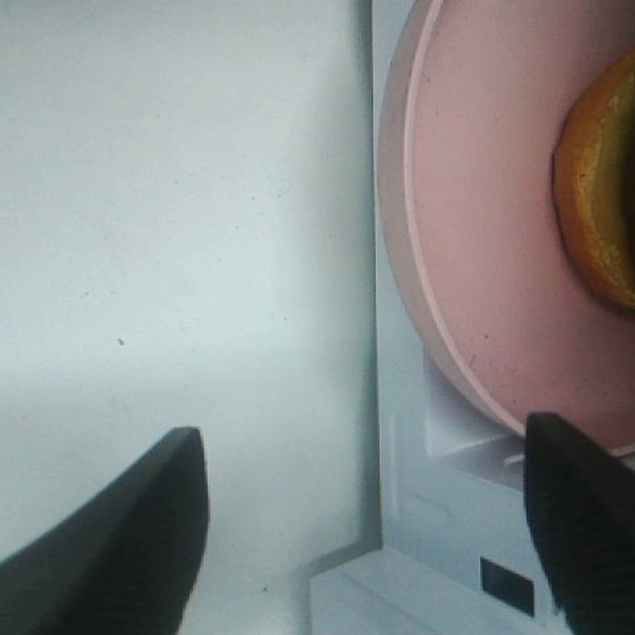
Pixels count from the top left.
Along the gripper's pointing axis, does a displacement of 30 cm bring the fingertips beyond the plane level with the pink plate @ x=486, y=78?
Yes.

Say right or left: where are the gripper jaws relative to the pink plate @ x=486, y=78 in the photo?
left

